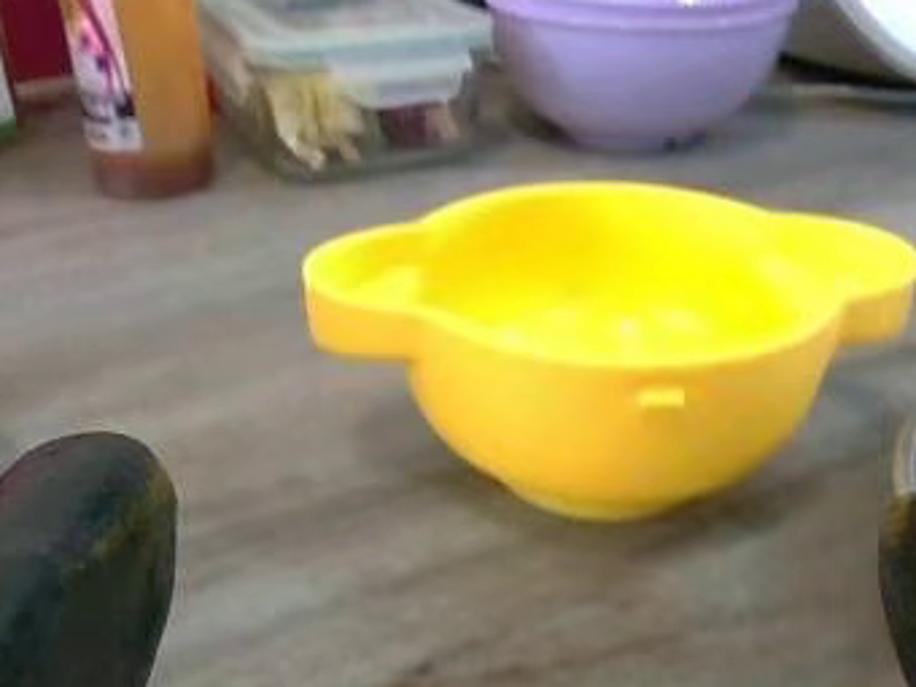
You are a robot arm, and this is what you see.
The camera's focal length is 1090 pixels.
**Estimate the yellow bowl's real width, not how big it looks in the image.**
11.0 centimeters

**How far away does the yellow bowl sit from the point where this was shot?**
30.0 centimeters

